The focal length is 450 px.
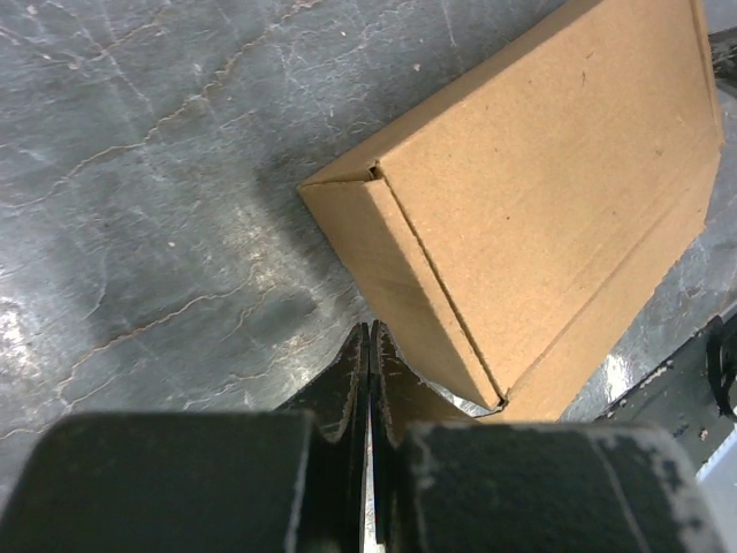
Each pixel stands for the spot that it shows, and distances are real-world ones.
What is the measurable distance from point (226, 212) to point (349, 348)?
0.214 feet

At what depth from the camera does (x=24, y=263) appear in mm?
122

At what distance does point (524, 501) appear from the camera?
31 millimetres

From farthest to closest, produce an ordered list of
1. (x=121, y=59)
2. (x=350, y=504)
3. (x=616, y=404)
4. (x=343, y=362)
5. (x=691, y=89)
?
1. (x=616, y=404)
2. (x=691, y=89)
3. (x=121, y=59)
4. (x=343, y=362)
5. (x=350, y=504)

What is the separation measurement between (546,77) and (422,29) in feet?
0.201

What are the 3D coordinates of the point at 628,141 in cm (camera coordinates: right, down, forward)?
(9.8, -5.3, 17.4)

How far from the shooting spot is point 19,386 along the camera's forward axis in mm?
124

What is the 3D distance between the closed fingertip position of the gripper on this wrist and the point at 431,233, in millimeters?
42

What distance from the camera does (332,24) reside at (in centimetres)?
16.0

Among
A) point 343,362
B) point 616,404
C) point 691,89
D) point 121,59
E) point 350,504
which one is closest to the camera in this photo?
point 350,504

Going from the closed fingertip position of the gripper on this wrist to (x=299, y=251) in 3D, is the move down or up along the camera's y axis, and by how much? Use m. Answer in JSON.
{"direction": "up", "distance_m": 0.029}

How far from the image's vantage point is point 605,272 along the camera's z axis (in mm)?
175

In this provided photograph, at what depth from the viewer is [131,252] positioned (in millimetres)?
135

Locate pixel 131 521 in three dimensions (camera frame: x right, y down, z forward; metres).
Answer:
(-0.017, 0.017, 0.030)

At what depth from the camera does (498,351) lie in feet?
0.482

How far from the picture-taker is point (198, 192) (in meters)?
0.143

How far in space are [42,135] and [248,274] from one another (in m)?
0.069

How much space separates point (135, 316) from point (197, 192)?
0.043m

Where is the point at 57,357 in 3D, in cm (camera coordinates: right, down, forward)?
(-9.1, 2.3, 12.8)

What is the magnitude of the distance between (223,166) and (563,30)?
12.1 centimetres

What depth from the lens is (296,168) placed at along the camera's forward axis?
159mm

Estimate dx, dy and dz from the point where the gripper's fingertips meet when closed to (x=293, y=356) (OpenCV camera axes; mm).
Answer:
(-28, 10, 18)

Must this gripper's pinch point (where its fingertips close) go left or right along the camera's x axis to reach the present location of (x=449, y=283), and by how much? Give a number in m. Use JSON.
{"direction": "right", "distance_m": 0.024}

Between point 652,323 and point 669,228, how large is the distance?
126 mm

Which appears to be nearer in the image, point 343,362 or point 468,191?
point 343,362

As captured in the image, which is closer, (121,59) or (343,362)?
(343,362)
